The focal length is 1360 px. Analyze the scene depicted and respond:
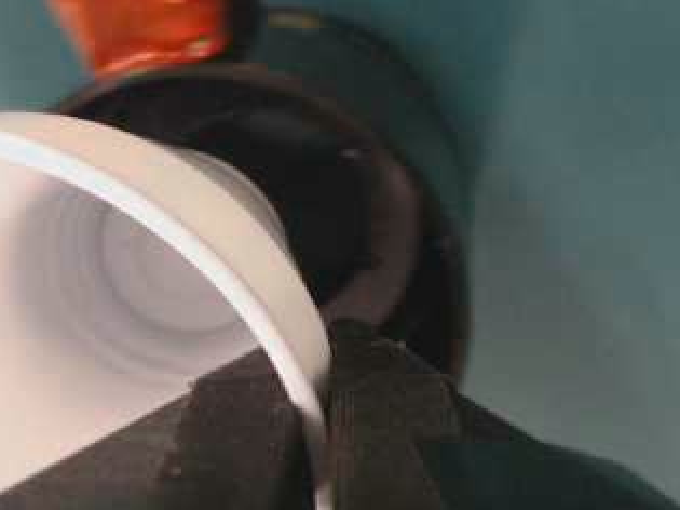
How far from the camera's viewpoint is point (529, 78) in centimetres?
23.6

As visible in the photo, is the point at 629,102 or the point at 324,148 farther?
the point at 629,102

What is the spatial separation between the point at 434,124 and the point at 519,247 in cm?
3.4

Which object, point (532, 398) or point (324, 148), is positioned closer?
point (324, 148)

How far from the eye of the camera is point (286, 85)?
18.0cm

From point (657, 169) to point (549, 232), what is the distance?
22mm

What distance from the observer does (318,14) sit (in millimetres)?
230

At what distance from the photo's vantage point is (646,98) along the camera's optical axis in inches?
9.27

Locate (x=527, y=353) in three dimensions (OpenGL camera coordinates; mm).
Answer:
(35, -18, -251)

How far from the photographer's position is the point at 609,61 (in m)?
0.234

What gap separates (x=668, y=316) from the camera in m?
0.246

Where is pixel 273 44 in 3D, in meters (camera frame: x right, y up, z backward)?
(-0.009, 0.029, -0.192)

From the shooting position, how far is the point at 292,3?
0.772ft

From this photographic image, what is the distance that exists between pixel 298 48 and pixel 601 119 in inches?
2.57

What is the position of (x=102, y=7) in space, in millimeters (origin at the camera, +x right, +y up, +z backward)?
(-30, 31, -173)

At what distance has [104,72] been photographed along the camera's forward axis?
0.179m

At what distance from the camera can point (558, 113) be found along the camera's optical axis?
238 millimetres

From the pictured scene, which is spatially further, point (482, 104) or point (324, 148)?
point (482, 104)

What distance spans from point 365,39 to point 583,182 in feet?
0.153

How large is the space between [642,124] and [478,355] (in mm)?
52

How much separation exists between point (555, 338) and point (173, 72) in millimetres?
103
